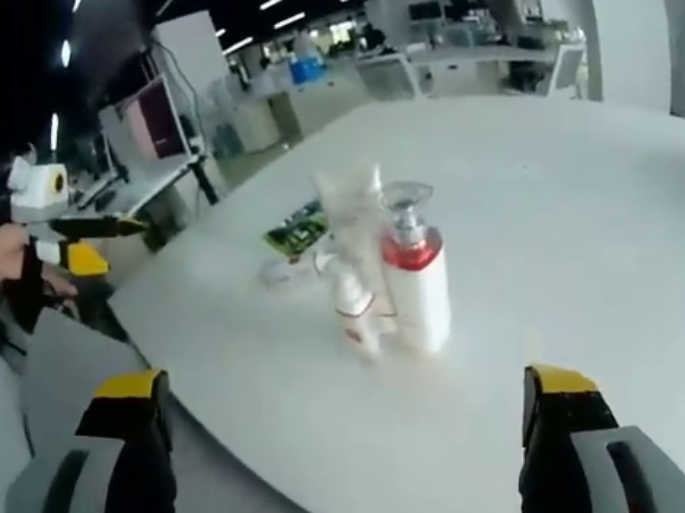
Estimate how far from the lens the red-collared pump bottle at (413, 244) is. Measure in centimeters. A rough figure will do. roughly 21 cm
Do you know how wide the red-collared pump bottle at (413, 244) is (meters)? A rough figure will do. roughly 0.05 m
